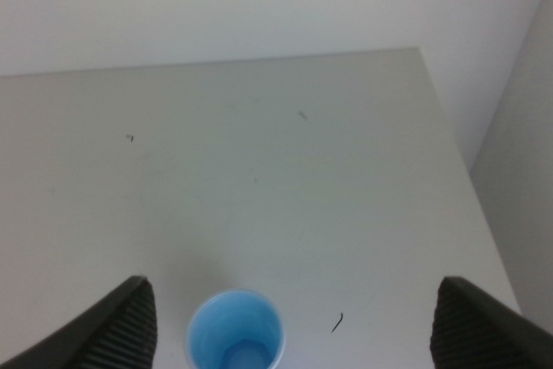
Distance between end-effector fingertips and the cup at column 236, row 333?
28.0 centimetres
